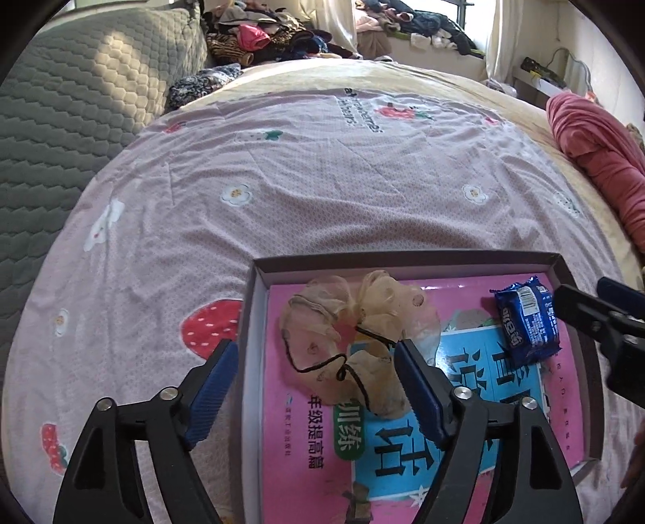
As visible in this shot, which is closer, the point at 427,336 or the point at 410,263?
the point at 427,336

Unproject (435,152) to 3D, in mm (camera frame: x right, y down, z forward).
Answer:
(162, -172, 286)

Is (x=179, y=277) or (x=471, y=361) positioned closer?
(x=471, y=361)

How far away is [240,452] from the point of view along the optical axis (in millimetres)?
113

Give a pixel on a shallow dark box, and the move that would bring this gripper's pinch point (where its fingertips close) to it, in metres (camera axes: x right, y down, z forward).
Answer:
(407, 260), offset (0.068, -0.047, 0.049)

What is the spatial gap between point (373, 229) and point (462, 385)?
145 millimetres

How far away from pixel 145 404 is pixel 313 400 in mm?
109

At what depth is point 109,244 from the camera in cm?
22.7

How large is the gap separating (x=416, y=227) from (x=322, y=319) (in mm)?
128

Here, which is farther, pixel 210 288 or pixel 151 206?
pixel 151 206

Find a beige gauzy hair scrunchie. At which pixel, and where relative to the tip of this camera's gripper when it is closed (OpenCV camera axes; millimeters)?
[355,343], offset (20, 1, -2)

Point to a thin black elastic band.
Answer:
[344, 366]

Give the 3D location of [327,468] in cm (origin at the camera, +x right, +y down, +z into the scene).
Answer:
(0.5, 12.1, 12.3)

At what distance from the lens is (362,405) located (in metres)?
0.144

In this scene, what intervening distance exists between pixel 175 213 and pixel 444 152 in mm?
357

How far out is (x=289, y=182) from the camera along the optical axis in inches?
9.91

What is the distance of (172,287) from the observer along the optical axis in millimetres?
195

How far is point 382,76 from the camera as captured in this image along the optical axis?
0.633 meters

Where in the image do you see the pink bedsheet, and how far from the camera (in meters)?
(323, 173), 0.258 meters

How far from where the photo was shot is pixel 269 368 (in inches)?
6.28

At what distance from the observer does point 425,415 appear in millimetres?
72
